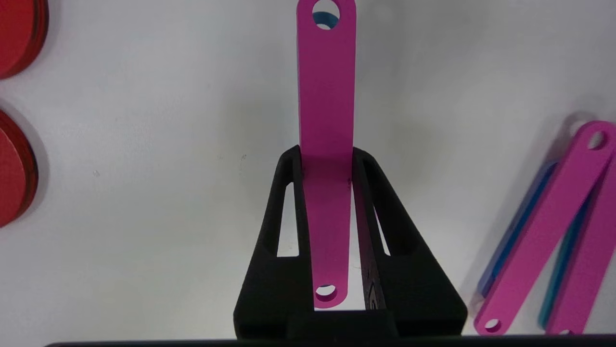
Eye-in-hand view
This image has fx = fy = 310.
Estimate how far from the lens the pink strip @ x=327, y=96 is.
Answer: 0.113 meters.
Estimate how far from the lens point x=448, y=115 is.
Answer: 0.154 meters.
Estimate how far from the lens point x=275, y=67 is.
Answer: 0.144 meters.
Estimate how far from the lens point x=506, y=83 is.
Answer: 0.151 meters.
Estimate how far from the lens point x=137, y=298 is.
Answer: 0.174 meters.
Estimate how far from the lens point x=45, y=125 is.
Answer: 0.146 meters.
Could you estimate how far point x=79, y=122 is from the camera?
Answer: 0.147 meters.
